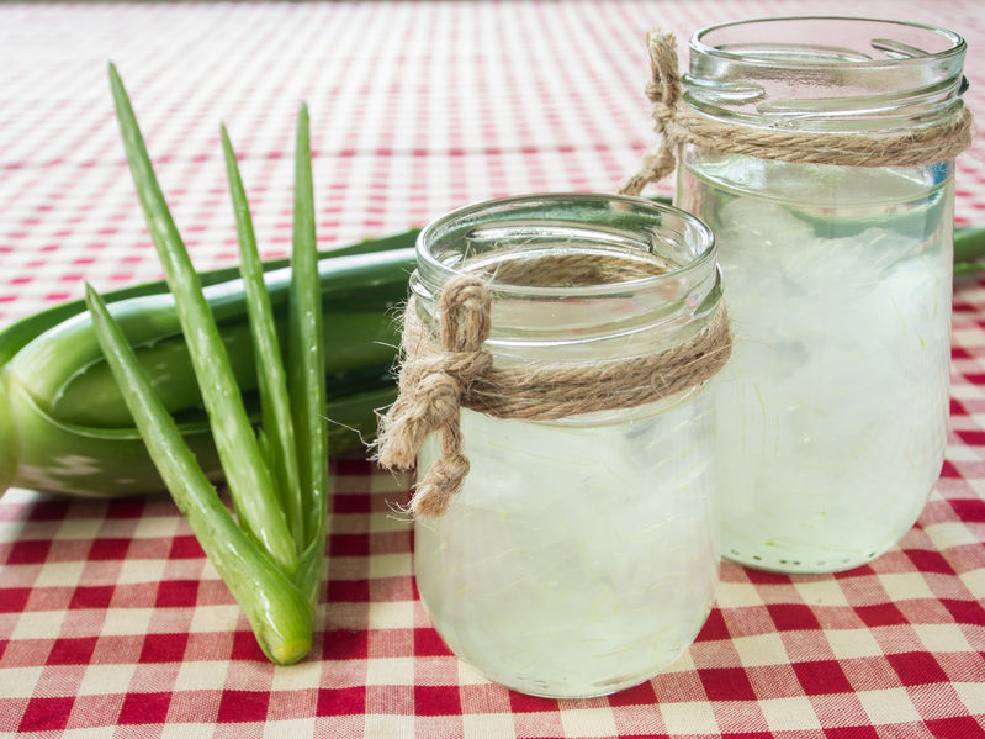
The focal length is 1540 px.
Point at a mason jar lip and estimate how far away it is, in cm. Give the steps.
Position in the image: (575, 290)
Opposite edges: (414, 246), (715, 248)
Size in the image = √((715 - 414)² + (248 - 246)²) = 301 px
Physical size ≈ 6.6 cm
Depth = focal length · physical size / size in the image = 1540 · 6.6 / 301 = 33.8 cm
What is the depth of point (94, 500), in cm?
46.7
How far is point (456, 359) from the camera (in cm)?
32.5
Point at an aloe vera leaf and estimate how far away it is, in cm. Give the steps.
Position in the image: (206, 357)
Opposite edges: (110, 68), (284, 568)
Size in the image = √((284 - 110)² + (568 - 68)²) = 529 px
Physical size ≈ 14.6 cm
Depth = focal length · physical size / size in the image = 1540 · 14.6 / 529 = 42.5 cm
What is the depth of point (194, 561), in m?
0.439
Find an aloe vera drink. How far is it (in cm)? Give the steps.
Position in the image: (584, 479)
Opposite edges: (570, 697), (581, 194)
Size in the image = √((581 - 570)² + (697 - 194)²) = 503 px
Physical size ≈ 11.6 cm
Depth = focal length · physical size / size in the image = 1540 · 11.6 / 503 = 35.5 cm
